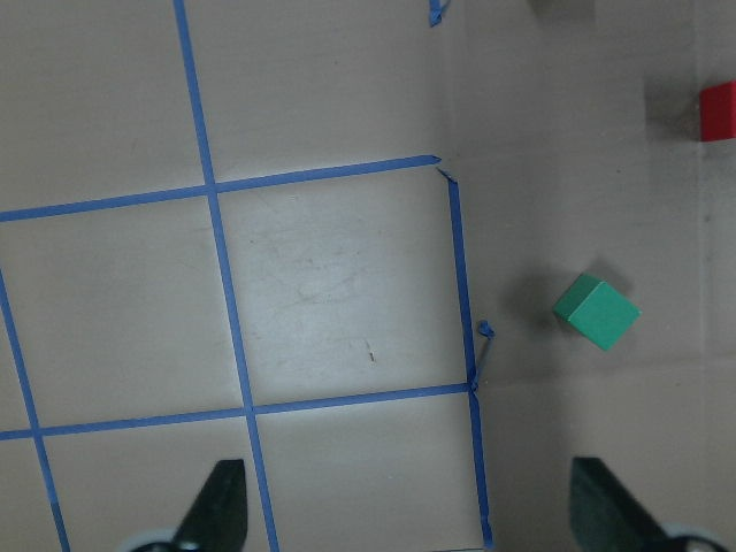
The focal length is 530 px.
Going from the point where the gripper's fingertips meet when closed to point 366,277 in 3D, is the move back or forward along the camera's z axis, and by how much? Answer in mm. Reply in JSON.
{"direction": "forward", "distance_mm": 384}

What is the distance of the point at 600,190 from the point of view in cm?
52.2

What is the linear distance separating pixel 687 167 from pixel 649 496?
350 millimetres

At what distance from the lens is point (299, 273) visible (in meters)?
0.545

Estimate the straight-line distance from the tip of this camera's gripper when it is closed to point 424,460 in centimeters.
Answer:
44.3

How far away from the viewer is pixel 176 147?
52.6 centimetres

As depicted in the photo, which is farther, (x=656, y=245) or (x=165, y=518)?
(x=165, y=518)

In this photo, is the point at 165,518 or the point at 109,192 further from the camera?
the point at 165,518

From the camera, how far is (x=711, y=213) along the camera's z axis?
52.3cm

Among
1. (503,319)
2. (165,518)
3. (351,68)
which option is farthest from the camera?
(165,518)

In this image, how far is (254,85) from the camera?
0.514m

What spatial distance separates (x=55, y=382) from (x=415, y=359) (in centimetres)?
38.8

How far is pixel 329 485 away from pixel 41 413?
32.4 centimetres

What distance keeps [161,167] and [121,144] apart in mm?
45

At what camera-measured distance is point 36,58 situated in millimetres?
514

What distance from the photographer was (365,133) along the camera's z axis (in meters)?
0.519

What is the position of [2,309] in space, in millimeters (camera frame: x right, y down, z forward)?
(-388, 33, 560)

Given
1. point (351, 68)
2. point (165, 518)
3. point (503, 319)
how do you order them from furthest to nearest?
1. point (165, 518)
2. point (503, 319)
3. point (351, 68)

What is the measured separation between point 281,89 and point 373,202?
140 mm

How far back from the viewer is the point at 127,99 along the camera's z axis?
51.9 cm

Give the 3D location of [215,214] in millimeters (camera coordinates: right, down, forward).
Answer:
(-156, -64, 537)

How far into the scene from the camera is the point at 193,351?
563mm

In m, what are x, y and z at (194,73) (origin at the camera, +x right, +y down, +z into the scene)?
(-0.170, -0.198, 0.513)

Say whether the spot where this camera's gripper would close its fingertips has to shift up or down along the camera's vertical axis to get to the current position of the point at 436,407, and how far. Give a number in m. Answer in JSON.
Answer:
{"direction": "down", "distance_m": 0.080}

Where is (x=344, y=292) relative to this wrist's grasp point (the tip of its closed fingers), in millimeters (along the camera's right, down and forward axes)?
(-40, -43, 387)

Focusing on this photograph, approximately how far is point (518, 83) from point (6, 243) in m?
0.538

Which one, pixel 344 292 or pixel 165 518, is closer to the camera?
pixel 344 292
